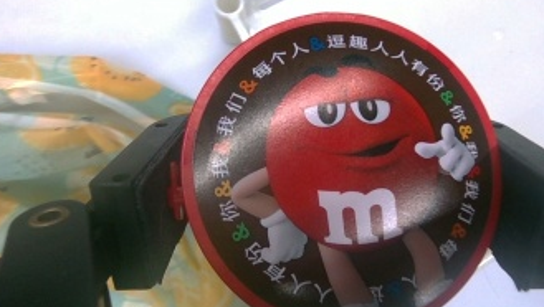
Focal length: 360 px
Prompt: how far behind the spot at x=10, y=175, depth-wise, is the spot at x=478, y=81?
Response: 62mm

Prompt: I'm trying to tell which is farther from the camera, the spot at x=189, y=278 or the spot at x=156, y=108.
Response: The spot at x=156, y=108

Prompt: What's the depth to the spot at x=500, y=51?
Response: 228mm

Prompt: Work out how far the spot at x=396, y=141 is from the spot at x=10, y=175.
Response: 167mm

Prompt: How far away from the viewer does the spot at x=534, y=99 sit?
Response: 224mm

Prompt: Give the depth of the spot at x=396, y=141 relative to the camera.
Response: 69mm

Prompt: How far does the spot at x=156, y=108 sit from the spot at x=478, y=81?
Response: 203mm

